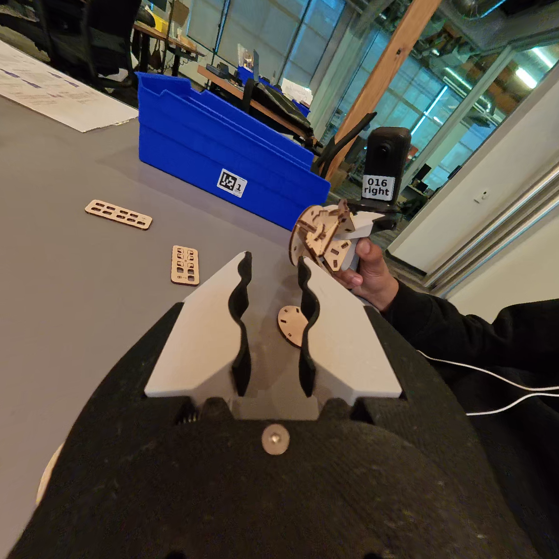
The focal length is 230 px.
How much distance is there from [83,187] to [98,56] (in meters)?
2.041

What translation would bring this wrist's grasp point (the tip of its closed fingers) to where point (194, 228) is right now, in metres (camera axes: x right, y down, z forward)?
(-0.105, -0.049, 0.136)

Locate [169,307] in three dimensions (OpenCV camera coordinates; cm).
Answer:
(-9.1, 2.3, 19.3)

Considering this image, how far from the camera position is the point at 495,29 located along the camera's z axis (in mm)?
2871

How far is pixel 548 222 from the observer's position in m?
2.153

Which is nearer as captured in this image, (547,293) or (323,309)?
(323,309)

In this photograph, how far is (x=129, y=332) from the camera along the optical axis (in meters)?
0.163

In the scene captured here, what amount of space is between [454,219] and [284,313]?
3250mm

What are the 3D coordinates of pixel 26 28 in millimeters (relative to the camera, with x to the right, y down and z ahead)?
(-1473, -1464, 1367)

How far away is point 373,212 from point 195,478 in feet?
0.929

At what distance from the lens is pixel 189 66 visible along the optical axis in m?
4.399

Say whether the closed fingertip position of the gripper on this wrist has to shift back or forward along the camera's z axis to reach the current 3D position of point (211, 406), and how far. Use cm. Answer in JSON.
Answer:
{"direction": "back", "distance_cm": 9.3}

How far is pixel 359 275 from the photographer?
11.59 inches

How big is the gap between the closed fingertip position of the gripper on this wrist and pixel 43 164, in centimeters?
28.2

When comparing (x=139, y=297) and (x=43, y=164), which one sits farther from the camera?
(x=43, y=164)

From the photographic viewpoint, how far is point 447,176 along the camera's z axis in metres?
4.319

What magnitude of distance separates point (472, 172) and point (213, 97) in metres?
2.994

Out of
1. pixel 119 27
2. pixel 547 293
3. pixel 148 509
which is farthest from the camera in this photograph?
pixel 547 293

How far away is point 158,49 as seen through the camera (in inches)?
137.03

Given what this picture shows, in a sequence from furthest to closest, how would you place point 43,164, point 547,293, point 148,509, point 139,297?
point 547,293, point 43,164, point 139,297, point 148,509

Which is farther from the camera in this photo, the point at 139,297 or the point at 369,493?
the point at 139,297

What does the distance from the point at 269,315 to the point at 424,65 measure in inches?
264.10

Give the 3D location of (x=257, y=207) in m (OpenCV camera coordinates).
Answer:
(-0.037, -0.120, 0.391)

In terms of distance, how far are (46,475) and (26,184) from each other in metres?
0.243

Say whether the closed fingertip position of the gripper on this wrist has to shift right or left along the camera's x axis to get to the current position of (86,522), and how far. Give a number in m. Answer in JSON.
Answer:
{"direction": "left", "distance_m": 0.033}

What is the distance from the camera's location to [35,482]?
0.101 meters

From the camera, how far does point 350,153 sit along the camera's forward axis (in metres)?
4.874
